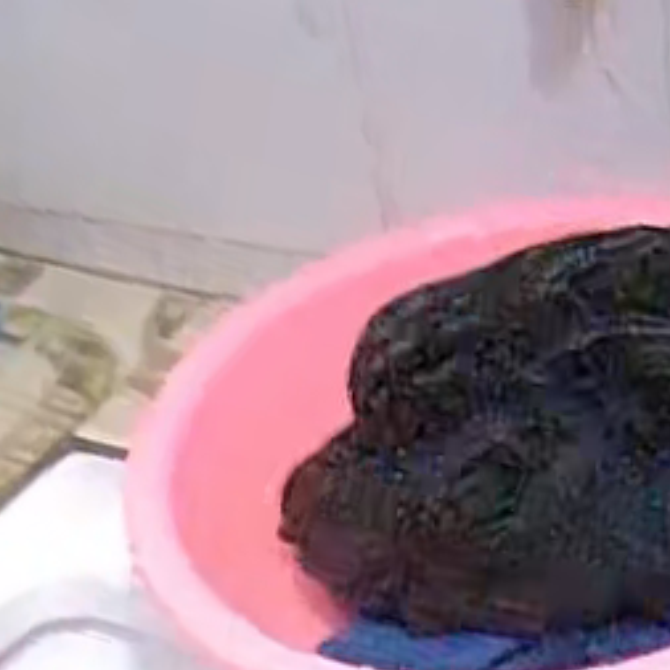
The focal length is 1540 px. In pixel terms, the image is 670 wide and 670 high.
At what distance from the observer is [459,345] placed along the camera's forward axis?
28.31 inches

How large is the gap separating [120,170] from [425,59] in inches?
10.45

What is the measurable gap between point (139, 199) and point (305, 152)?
0.464 ft

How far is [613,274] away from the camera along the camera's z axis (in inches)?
27.76

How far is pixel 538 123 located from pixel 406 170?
4.35 inches

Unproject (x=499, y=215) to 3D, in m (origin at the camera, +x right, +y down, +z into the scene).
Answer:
(0.096, -0.070, 0.896)

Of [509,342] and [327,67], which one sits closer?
[509,342]

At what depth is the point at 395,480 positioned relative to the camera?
73.5cm

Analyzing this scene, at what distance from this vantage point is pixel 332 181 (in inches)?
43.44

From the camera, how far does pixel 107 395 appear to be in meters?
1.058

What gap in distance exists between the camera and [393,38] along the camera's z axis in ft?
3.261

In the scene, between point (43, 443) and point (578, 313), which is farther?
point (43, 443)

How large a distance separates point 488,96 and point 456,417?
0.354 meters

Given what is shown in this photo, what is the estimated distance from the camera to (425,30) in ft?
3.191

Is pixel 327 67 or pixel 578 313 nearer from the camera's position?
pixel 578 313

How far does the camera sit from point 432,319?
2.375 feet

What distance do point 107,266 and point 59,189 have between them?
70 mm

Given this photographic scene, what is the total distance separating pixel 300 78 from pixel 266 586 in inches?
14.12

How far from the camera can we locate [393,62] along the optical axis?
1016mm

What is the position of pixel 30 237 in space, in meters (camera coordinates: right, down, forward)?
(-0.234, -0.076, 1.191)

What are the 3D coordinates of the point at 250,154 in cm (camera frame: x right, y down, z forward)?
(-6.1, -12.9, 109.8)
